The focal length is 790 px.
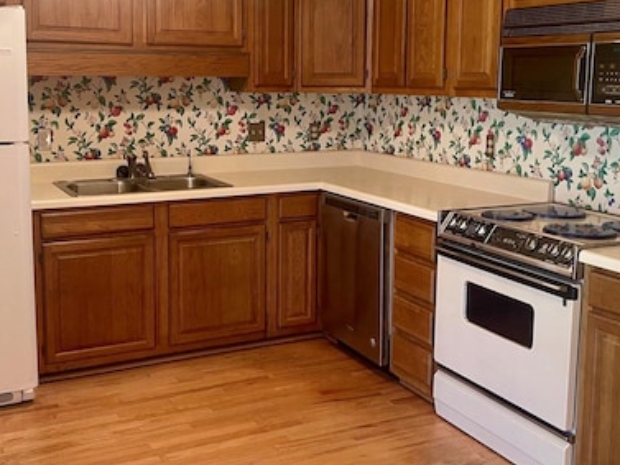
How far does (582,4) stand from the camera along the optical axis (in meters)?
2.88

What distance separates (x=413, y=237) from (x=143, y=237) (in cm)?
130

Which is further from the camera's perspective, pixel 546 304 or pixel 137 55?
pixel 137 55

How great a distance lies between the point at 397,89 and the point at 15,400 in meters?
2.38

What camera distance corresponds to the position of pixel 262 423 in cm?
339

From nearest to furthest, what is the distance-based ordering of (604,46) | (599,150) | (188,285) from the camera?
1. (604,46)
2. (599,150)
3. (188,285)

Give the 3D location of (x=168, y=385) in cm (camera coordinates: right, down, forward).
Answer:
(-67, 73, 377)

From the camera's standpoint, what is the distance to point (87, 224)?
3664 mm

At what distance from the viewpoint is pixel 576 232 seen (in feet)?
9.51

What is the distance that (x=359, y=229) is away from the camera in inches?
153

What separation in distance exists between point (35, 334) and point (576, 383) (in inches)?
89.6

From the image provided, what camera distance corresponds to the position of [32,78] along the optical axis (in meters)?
3.99

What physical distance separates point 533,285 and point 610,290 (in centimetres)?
32

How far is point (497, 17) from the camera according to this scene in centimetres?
334

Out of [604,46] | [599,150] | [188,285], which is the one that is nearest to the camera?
[604,46]

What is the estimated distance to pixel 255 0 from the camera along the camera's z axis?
163 inches

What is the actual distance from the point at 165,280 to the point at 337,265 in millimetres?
894

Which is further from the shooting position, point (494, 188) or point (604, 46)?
point (494, 188)

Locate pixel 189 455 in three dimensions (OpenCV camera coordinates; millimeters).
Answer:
(-469, 868, 3106)

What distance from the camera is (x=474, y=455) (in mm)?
3144

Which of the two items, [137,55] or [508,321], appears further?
[137,55]

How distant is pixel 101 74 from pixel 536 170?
215 cm

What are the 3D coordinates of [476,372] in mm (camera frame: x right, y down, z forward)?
(663, 556, 3206)
